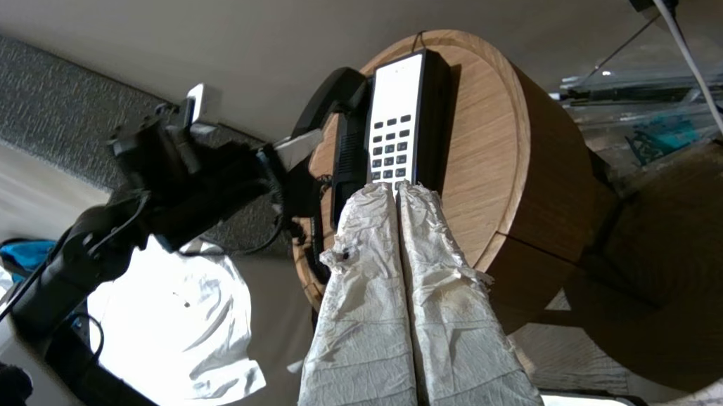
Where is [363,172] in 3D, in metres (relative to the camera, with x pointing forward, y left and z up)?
(0.558, -0.001, 0.037)

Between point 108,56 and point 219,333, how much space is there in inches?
21.77

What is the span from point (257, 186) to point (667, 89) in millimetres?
718

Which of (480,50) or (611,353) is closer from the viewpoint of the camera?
(480,50)

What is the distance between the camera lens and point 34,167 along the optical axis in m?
0.843

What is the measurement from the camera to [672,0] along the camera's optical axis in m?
0.617

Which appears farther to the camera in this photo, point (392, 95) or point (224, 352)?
point (224, 352)

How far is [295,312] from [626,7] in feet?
2.770

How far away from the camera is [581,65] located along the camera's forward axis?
818 millimetres

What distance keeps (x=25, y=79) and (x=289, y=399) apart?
766mm

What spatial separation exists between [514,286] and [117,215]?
1.319ft

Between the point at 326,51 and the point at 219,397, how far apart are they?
0.670 metres

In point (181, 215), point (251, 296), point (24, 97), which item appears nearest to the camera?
point (181, 215)

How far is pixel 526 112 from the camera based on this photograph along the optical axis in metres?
0.447

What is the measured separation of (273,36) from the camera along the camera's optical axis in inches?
29.79

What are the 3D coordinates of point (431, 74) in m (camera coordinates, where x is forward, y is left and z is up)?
(0.508, -0.077, 0.142)

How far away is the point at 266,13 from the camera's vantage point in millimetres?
710

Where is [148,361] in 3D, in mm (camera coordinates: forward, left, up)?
(872, 425, -315)

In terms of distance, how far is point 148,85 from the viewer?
88.1cm

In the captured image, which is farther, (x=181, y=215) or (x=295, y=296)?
(x=295, y=296)

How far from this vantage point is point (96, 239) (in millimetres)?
409

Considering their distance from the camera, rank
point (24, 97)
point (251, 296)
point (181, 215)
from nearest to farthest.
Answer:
point (181, 215) → point (24, 97) → point (251, 296)

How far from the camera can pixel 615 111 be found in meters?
0.829
